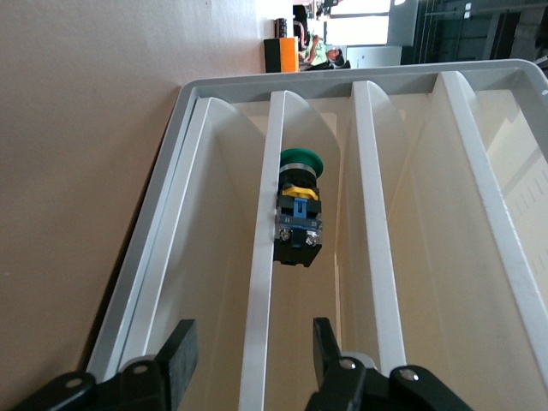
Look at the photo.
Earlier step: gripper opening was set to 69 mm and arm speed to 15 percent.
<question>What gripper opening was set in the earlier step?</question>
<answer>The gripper opening was set to 69 mm.</answer>
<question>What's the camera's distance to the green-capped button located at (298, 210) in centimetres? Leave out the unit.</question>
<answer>21.3</answer>
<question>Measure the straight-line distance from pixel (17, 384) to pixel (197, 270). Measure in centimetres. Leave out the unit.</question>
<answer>12.6</answer>
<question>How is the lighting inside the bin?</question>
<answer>Soft and fairly even</answer>
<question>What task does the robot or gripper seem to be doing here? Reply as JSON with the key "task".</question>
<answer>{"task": "picking up or placing a push-button part in a divided bin"}</answer>
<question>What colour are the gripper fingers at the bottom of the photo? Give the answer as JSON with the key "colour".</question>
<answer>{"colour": "black"}</answer>
